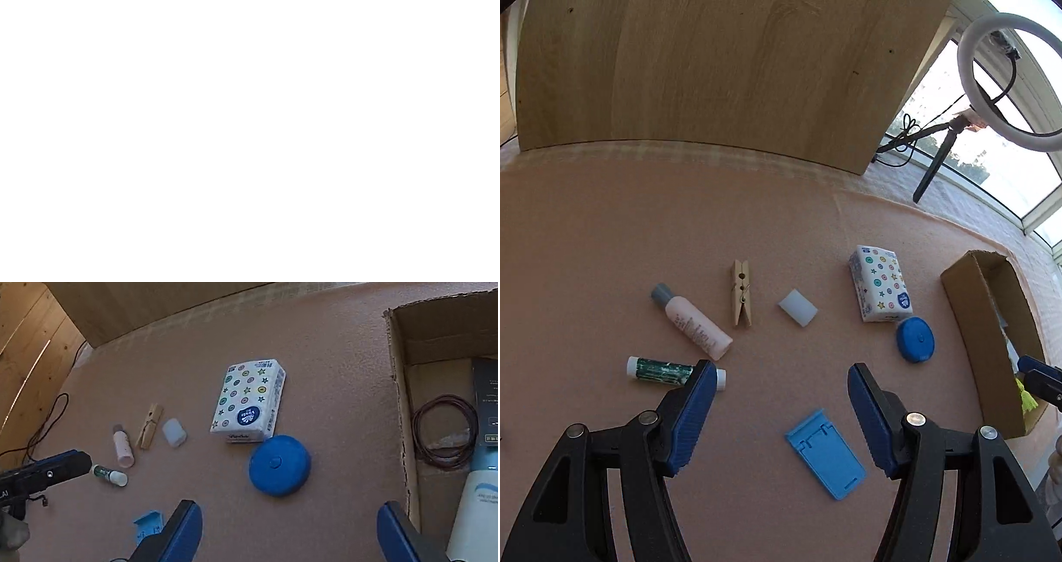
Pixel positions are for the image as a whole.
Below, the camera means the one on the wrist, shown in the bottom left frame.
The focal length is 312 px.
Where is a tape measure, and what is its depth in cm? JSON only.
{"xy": [280, 465], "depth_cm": 24.0}
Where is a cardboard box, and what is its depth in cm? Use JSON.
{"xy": [403, 427], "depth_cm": 16.1}
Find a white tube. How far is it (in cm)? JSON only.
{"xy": [491, 528], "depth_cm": 13.8}
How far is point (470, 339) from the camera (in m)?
0.211
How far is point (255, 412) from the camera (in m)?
0.258
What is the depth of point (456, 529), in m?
0.154
